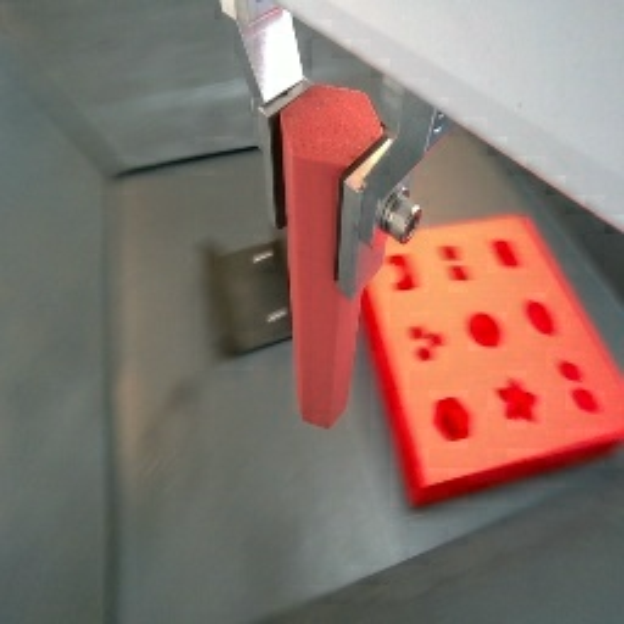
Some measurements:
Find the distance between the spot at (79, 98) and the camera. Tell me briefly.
The camera is 592 mm from the spot at (79, 98).
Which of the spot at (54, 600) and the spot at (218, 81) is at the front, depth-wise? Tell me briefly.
The spot at (54, 600) is closer.
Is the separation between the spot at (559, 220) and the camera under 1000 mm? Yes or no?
yes
